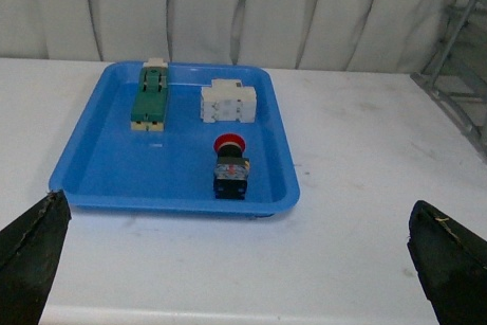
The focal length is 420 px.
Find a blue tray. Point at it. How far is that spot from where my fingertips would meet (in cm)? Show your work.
Where the fingertips would meet: pixel (231, 196), depth ≈ 10.2 cm
Blue tray: pixel (113, 167), depth ≈ 51.4 cm
Ahead = object depth − fingertip depth = 51.4 − 10.2 = 41.2 cm
Right of the fingertips ≈ -10.7 cm
Down from the fingertips ≈ 5.1 cm
Distance = √(ahead² + right² + down²) = √(41.2² + (-10.7)² + 5.1²) = 42.9 cm
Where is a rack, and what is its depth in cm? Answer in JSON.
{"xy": [480, 77], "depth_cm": 59.8}
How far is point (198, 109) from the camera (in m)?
0.63
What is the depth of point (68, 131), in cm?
57.8
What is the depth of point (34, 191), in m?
0.48
